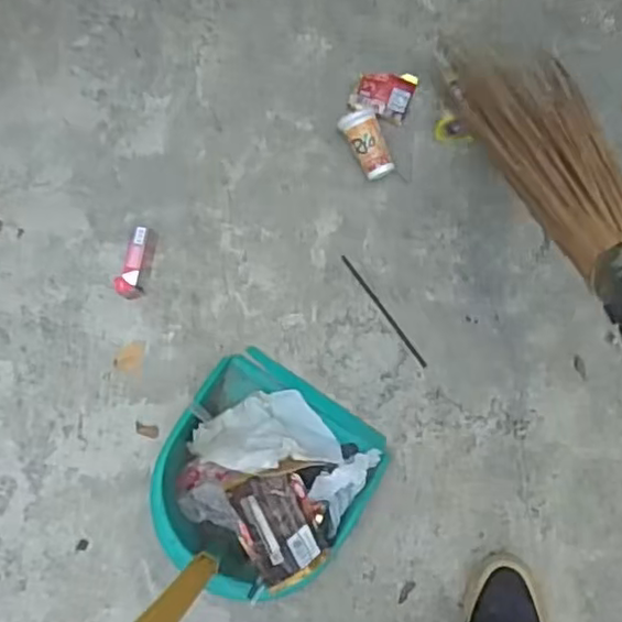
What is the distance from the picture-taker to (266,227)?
1.04 m

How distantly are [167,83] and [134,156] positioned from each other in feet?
0.42

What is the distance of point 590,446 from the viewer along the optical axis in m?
0.96

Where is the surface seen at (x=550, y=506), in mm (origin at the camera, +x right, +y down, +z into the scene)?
(327, 266, 958)

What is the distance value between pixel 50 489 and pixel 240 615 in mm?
324

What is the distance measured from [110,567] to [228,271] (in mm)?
447

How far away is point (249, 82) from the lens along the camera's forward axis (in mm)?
1066

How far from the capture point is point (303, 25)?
1.07m

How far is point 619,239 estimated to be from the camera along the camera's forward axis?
0.64 metres

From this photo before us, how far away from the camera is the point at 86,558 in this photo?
100.2cm

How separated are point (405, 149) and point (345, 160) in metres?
0.09

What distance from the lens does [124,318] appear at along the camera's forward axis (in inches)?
40.54

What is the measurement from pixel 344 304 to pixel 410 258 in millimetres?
119

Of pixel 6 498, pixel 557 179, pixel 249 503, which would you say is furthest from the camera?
pixel 6 498

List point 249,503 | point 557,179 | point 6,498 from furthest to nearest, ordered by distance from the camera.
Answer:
point 6,498 → point 249,503 → point 557,179

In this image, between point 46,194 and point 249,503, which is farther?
point 46,194

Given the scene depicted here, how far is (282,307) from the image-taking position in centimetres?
102.2

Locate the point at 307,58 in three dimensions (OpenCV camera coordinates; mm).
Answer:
(-5, -388, 1064)

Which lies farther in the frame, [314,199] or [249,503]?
[314,199]

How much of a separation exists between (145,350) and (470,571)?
0.55m

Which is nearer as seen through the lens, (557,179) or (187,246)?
(557,179)

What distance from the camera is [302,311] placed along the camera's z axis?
102.1 centimetres

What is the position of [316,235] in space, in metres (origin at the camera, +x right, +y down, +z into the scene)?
(0.008, -0.113, 1.033)
